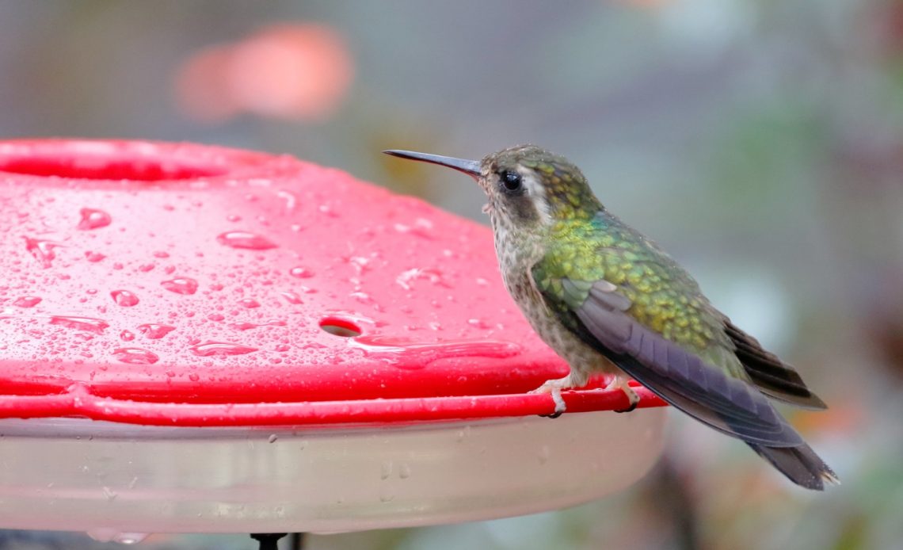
Prompt: How far away from the viewer does the hummingbird sit?
Response: Roughly 28.9 centimeters.

Prompt: Tell me how far into the scene pixel (25, 454) sits, measured from the camera.
Response: That's 24.0 centimeters.

Prompt: Can you tell how far pixel (455, 408) is from the camera?
Response: Roughly 23.3 centimeters.

Prompt: Say whether pixel (290, 438) is located less than 60 centimeters from the camera that shot this. True or false?
Response: True.

